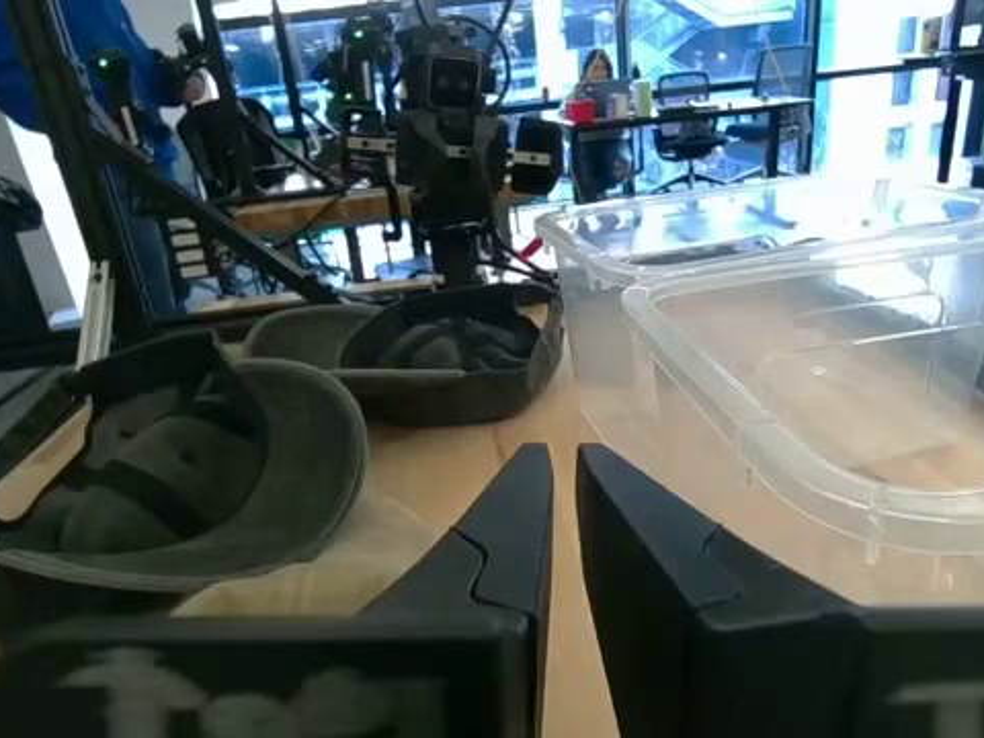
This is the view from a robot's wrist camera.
Sideways distance, fingertips to the dark hat at (x=443, y=359)? Report lengths in centimetres. Round it.
Left 6 cm.
Given the gripper's current pointing direction, how far ahead of the fingertips is the dark hat at (x=443, y=359)? Report lengths in centimetres. Round it.
39 cm.
